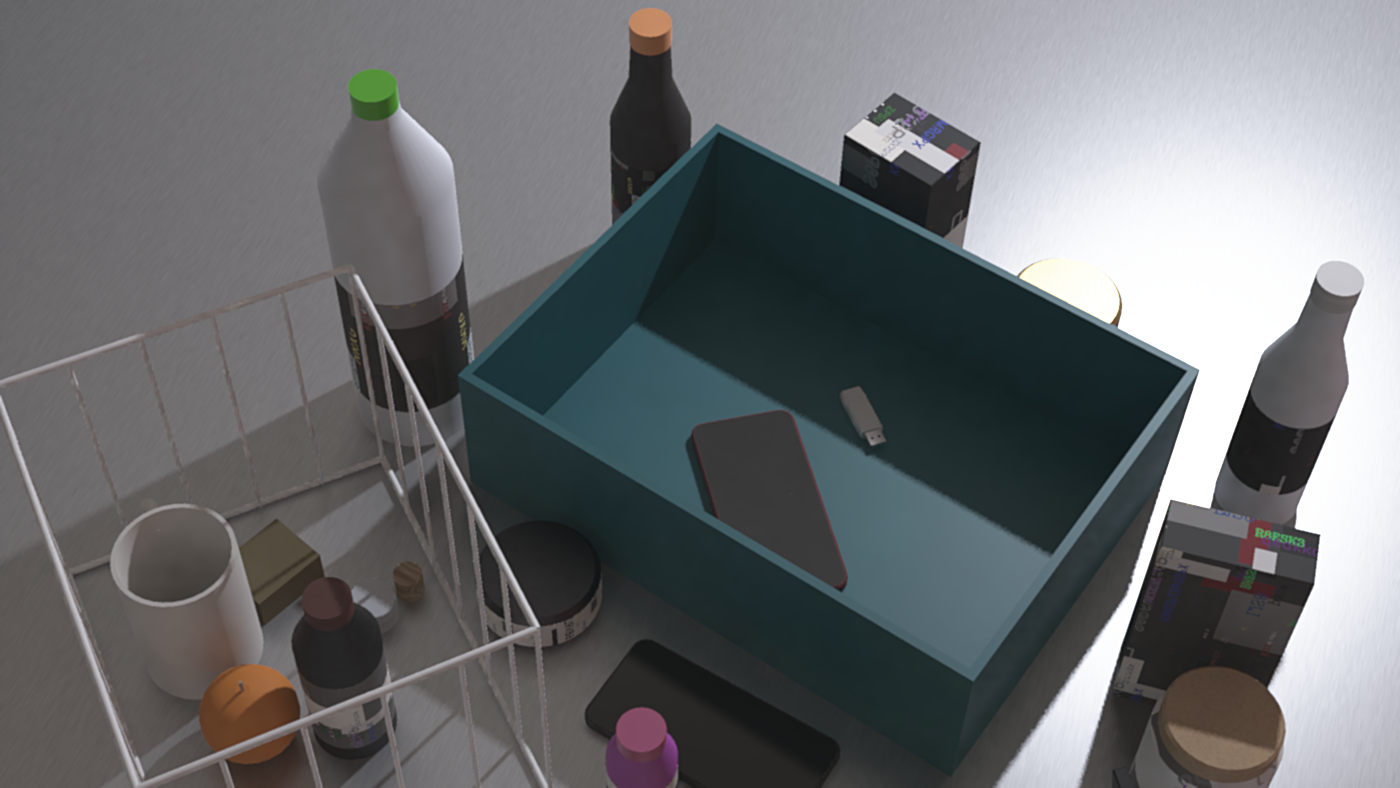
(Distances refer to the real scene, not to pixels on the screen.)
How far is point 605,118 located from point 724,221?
0.574 feet

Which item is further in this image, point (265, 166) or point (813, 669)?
point (265, 166)

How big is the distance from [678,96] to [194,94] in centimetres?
46.7

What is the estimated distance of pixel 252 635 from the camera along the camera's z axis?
4.413 feet

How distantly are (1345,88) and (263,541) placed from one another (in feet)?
3.208

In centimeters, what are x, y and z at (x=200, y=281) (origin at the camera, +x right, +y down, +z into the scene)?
(-38.4, -8.7, 157.9)

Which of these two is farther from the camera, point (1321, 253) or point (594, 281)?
point (1321, 253)

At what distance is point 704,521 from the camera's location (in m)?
1.300

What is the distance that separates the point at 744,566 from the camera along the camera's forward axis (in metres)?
1.306

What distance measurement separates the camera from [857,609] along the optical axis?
1261 mm

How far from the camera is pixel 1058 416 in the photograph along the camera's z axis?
1499 millimetres

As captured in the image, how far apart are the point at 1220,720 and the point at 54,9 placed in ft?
3.781

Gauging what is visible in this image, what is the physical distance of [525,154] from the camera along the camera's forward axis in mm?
1671

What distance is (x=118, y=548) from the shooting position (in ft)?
4.232

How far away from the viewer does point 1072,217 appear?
163.7 centimetres

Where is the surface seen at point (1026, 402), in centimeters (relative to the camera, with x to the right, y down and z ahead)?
(24.0, 0.6, 151.0)

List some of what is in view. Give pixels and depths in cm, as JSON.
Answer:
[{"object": "block", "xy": [278, 569], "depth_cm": 138.3}, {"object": "bottle", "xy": [641, 752], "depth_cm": 121.7}]

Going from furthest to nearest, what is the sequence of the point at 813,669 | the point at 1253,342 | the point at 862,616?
the point at 1253,342 > the point at 813,669 > the point at 862,616
